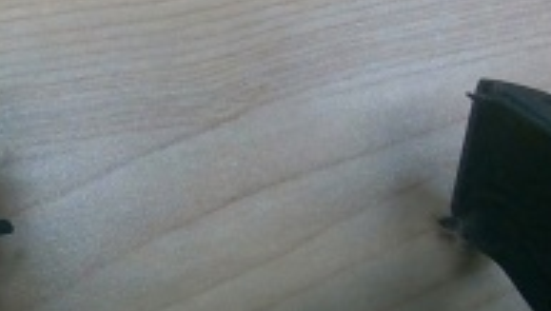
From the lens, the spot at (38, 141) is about ten centimetres away.
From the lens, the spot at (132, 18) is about eleven centimetres away.
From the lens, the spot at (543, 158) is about eight centimetres away.
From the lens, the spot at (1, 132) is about ten centimetres away.
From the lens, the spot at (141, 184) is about ten centimetres away.
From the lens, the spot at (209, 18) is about twelve centimetres away.
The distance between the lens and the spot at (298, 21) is twelve centimetres.
